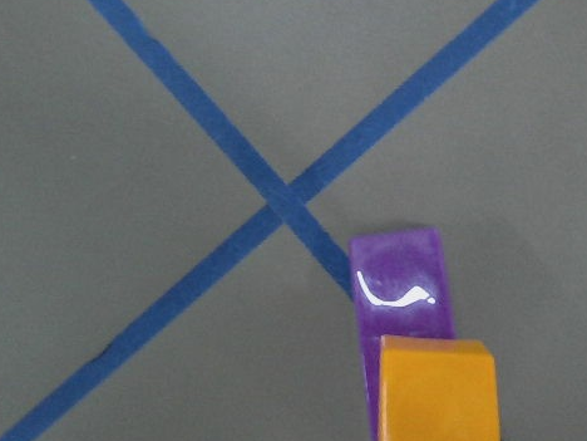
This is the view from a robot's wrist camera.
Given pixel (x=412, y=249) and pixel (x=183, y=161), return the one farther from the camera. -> Pixel (x=183, y=161)
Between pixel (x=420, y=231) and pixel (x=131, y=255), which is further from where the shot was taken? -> Pixel (x=131, y=255)
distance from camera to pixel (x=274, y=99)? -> 219 mm
